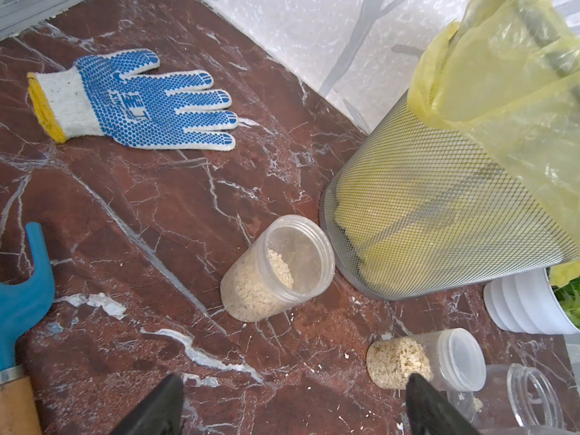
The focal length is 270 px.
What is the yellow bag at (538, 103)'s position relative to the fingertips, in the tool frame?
Right: 5.5 inches, up: 3.3 inches and forward: 4.3 inches
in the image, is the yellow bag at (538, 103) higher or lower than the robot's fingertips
Higher
